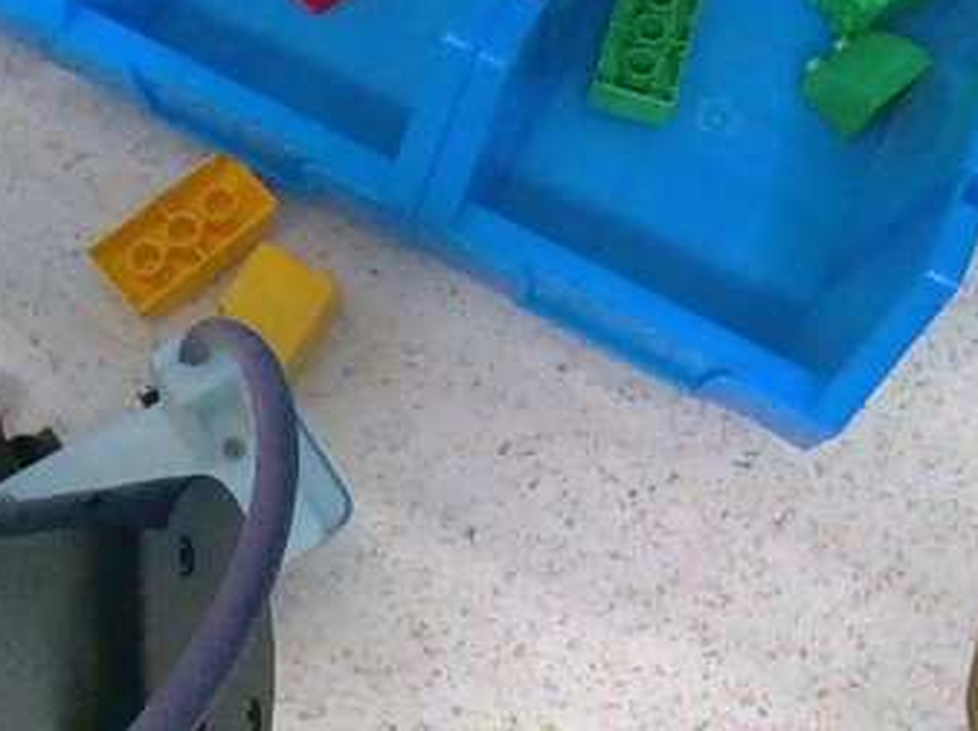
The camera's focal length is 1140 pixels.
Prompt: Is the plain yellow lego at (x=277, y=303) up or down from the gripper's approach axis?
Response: Down

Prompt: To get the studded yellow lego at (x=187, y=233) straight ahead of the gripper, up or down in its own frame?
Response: Down

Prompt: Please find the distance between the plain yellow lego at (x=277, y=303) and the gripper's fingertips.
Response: 30.2 cm

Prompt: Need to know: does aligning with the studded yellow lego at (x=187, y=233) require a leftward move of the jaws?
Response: Yes

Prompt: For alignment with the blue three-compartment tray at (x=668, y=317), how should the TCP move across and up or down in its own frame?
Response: Right 6.8 cm, then down 11.4 cm

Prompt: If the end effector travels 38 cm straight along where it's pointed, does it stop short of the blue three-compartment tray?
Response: No

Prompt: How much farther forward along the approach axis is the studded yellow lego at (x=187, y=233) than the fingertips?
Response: 30.4 cm

